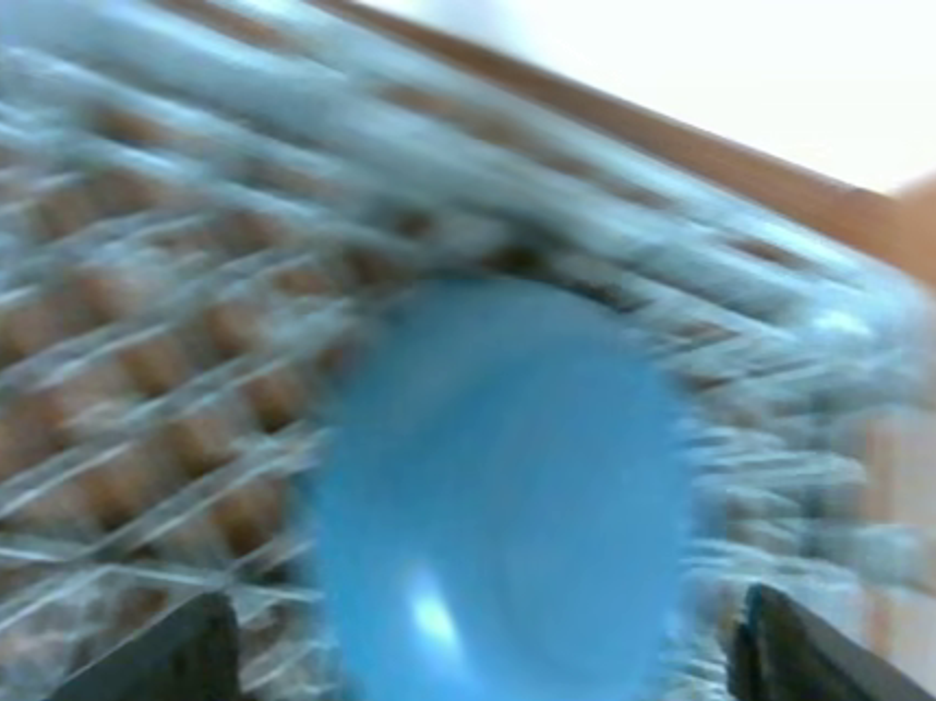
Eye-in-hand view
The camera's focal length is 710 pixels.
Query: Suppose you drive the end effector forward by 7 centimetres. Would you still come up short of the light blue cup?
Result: Yes
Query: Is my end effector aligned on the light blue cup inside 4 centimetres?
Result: No
